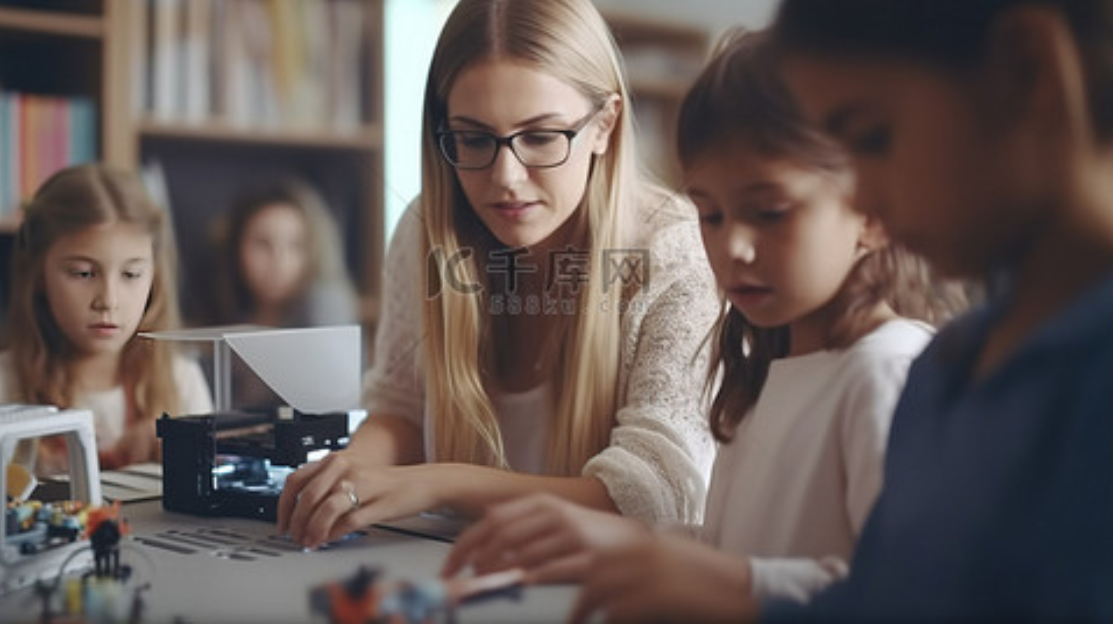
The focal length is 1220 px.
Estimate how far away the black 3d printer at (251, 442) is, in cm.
126.2
